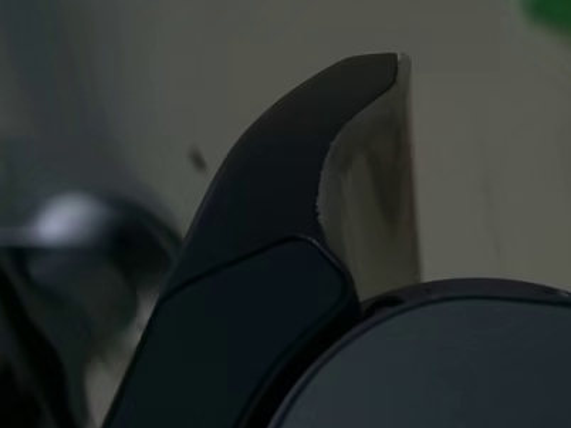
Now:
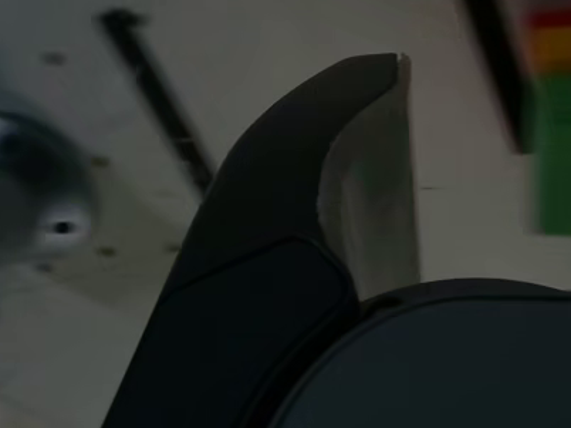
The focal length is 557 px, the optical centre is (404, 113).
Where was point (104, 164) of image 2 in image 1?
hidden
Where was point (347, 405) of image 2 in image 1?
on the gripper
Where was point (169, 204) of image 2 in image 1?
hidden
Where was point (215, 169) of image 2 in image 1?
hidden
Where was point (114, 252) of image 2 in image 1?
hidden
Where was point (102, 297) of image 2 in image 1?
hidden
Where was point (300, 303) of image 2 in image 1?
on the gripper
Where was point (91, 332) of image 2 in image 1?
hidden
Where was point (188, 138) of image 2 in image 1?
hidden
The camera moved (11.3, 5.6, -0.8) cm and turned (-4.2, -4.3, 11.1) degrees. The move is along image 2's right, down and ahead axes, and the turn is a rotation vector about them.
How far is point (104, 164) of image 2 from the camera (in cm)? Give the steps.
In image 1: hidden, so can't triangulate
Depth ~ 34.5 cm
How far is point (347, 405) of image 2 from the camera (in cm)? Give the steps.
In image 1: it moves with the camera, so can't triangulate
Depth ~ 5.4 cm
